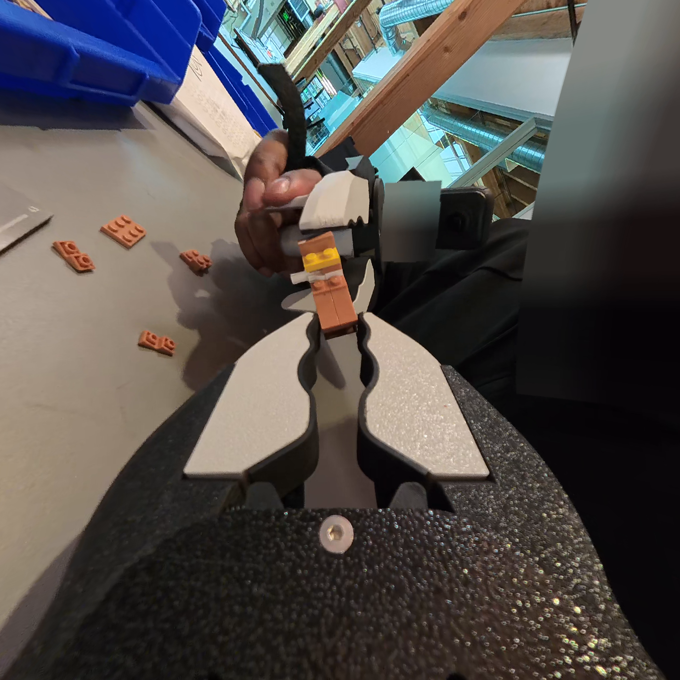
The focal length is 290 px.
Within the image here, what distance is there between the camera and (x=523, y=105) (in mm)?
2697

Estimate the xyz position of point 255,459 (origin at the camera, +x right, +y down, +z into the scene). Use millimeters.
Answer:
(-19, 27, 65)

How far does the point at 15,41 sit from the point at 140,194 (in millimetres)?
85

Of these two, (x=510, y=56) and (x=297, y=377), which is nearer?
(x=297, y=377)

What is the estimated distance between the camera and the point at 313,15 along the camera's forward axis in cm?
445.3

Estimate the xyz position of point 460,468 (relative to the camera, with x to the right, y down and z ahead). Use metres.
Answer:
(0.027, 0.029, 0.064)

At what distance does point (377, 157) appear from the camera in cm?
425.9

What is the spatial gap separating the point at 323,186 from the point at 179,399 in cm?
12.9

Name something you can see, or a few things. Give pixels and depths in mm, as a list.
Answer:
- grey desk [73, 368]: 117 mm
- small brick assembly [332, 294]: 126 mm

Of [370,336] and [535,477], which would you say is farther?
[370,336]

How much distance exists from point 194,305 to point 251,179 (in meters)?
0.088

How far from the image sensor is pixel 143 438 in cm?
12.3

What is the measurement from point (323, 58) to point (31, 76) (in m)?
6.154

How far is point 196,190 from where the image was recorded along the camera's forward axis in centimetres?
28.3

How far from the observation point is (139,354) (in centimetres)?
14.2

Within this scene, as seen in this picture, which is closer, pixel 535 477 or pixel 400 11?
pixel 535 477

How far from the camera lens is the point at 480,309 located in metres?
0.315

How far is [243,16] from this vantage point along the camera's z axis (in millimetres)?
4020
